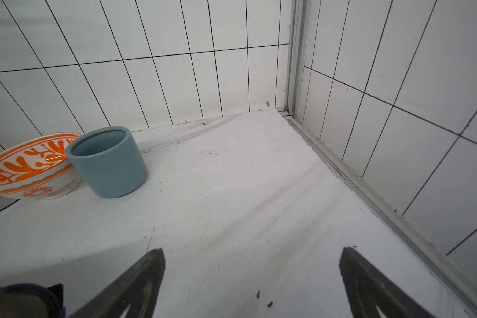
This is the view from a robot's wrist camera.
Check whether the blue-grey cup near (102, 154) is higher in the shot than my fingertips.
yes

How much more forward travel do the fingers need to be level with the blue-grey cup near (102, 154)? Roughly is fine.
5 in

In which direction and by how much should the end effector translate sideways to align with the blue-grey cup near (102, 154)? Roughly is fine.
left by 7 in

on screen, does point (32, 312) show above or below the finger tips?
below

